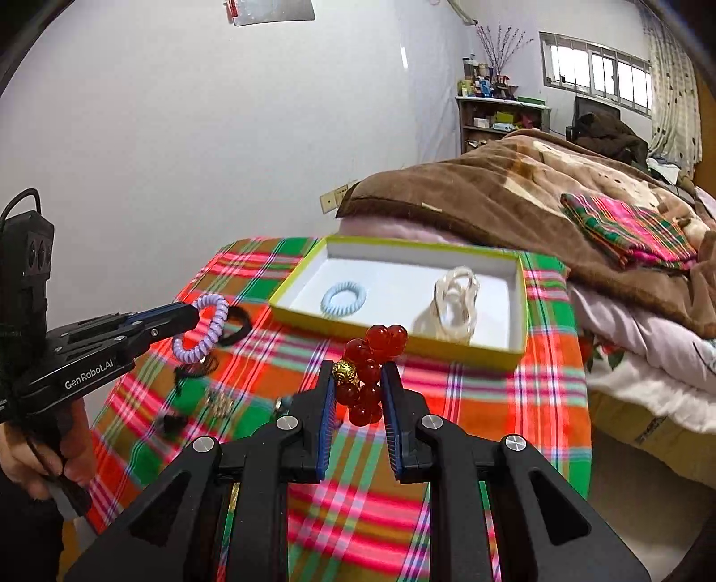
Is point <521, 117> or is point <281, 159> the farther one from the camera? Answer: point <521, 117>
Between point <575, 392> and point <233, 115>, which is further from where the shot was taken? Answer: point <233, 115>
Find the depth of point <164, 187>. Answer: 69 centimeters
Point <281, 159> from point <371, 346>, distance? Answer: 109 centimeters
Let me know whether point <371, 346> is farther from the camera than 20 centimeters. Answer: no
